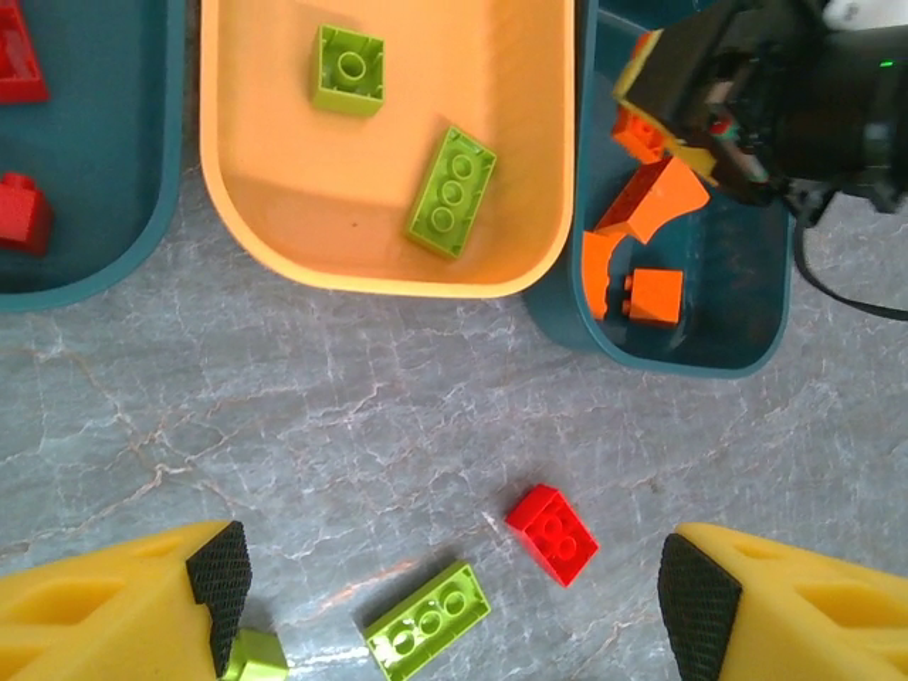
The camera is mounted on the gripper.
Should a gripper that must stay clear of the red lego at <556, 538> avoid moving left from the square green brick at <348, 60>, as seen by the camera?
no
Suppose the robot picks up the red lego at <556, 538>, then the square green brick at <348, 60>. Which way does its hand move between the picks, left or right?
left
